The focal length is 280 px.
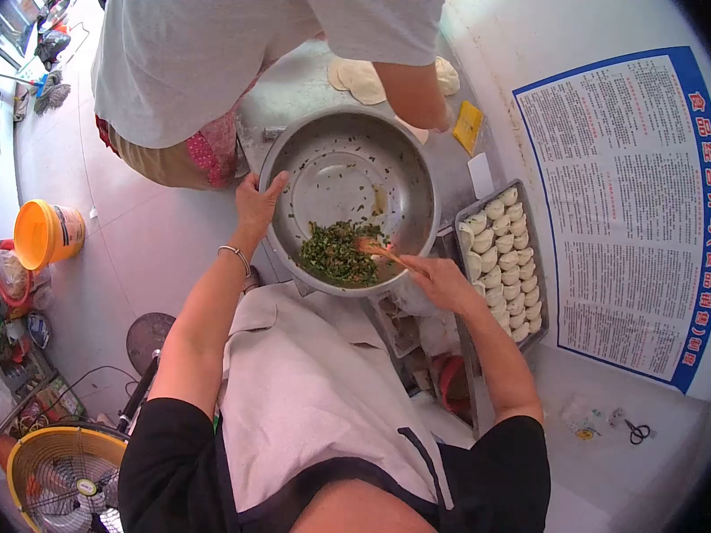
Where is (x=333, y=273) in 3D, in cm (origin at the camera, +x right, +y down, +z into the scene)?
(-4.7, 1.4, 58.3)

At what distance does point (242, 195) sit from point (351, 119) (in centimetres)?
32.0

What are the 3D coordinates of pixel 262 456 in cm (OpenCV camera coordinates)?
(-7.3, 15.6, 17.6)

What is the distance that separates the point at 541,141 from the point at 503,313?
563 mm

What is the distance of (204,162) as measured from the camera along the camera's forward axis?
412 millimetres

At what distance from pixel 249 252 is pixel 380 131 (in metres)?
0.412

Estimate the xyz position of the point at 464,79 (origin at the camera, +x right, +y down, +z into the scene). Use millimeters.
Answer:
(383, -629, 719)

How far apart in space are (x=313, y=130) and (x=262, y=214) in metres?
0.251

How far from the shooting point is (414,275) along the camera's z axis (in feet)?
1.593

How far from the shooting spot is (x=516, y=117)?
677mm

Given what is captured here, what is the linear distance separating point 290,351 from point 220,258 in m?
0.169

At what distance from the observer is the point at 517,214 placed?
0.774 m

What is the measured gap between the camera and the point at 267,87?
51.9 cm

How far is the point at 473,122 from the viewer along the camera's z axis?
2.435ft

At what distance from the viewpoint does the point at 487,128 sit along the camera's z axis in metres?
0.788

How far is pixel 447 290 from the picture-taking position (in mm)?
410

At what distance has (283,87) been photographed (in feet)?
1.760
